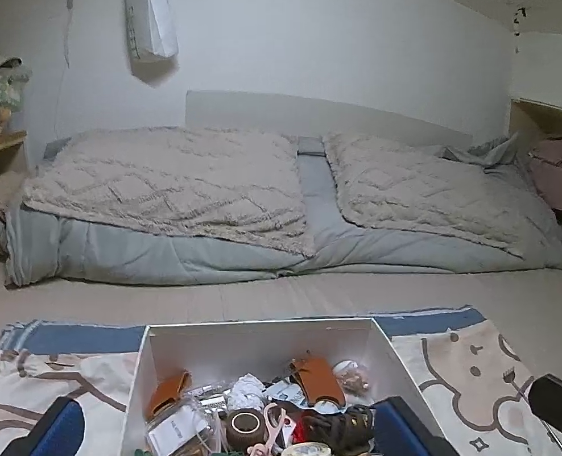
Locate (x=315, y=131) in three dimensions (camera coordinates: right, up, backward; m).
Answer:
(0.124, 0.331, -1.157)

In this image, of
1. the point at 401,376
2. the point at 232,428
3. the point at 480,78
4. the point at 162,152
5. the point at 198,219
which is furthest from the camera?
the point at 480,78

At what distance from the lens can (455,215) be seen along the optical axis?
3.069ft

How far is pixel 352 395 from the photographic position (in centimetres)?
39.8

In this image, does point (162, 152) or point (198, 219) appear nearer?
point (198, 219)

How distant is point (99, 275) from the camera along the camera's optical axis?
0.666m

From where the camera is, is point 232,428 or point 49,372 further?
point 49,372

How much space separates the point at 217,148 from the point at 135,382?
0.735 metres

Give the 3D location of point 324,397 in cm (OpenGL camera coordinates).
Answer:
(5.4, -18.9, -36.2)

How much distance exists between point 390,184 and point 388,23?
0.660m

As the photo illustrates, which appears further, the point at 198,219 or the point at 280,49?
the point at 280,49

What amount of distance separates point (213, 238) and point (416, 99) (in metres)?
0.971

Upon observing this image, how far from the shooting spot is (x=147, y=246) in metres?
0.704

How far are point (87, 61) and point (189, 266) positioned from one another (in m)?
0.771

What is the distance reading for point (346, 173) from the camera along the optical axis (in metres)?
0.989

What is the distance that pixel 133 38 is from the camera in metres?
0.876

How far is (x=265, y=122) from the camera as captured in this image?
1.113m

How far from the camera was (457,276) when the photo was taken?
889 millimetres

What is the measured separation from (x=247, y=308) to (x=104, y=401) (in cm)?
33.8

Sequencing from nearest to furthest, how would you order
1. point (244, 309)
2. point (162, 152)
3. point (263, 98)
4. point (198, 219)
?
point (244, 309), point (198, 219), point (162, 152), point (263, 98)

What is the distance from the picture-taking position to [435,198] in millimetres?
949

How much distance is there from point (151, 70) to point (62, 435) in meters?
1.114

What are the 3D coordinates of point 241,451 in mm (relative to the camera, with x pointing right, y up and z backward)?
(-34, -224, -299)
